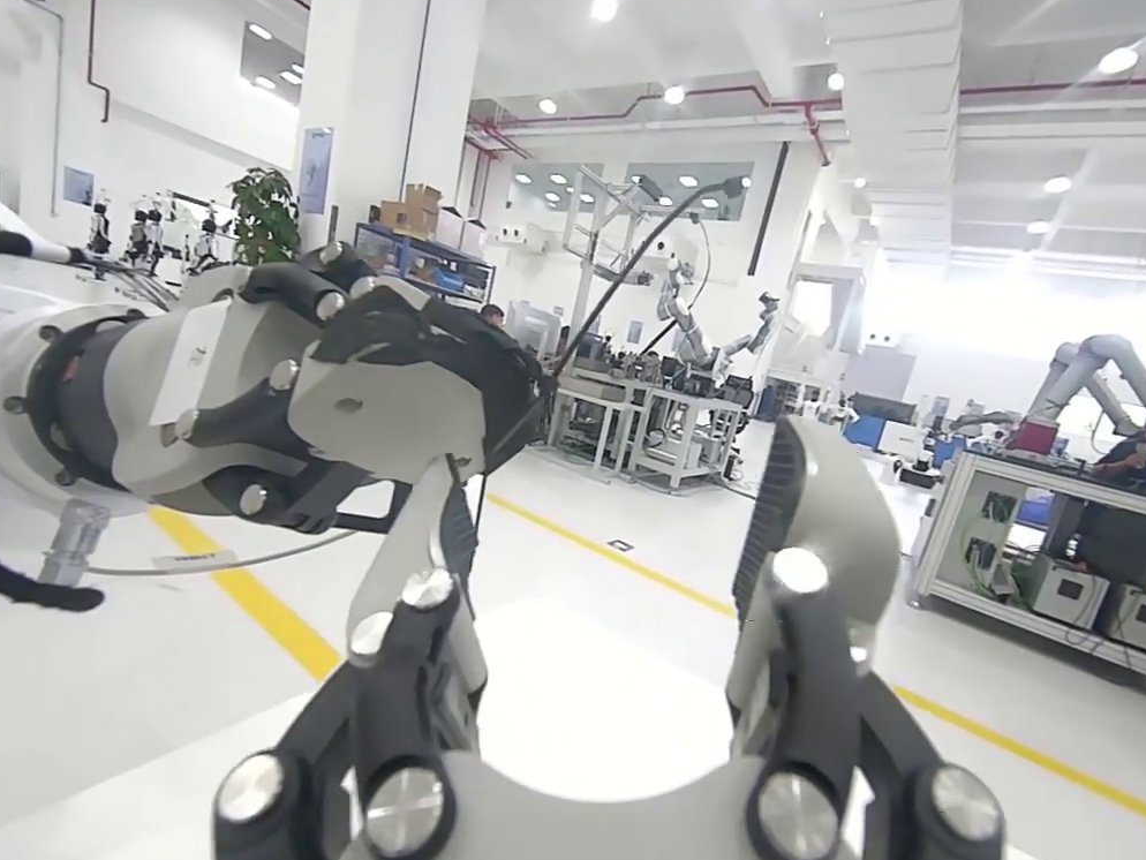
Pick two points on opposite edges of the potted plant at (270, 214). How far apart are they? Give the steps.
Real size ≈ 55.2 cm
Edge pixels: (235, 218), (296, 212)
Apparent size = √((296 − 235)² + (218 − 212)²) = 61 px
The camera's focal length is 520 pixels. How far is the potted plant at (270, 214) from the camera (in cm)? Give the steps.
Distance = focal length × real size ÷ apparent size = 520 × 55.2 ÷ 61 = 470.6 cm
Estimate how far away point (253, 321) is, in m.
0.140
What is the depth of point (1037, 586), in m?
2.681
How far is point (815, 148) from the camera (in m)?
6.166
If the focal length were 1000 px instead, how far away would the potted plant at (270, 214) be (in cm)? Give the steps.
Distance = focal length × real size ÷ apparent size = 1000 × 55.2 ÷ 61 = 904.9 cm
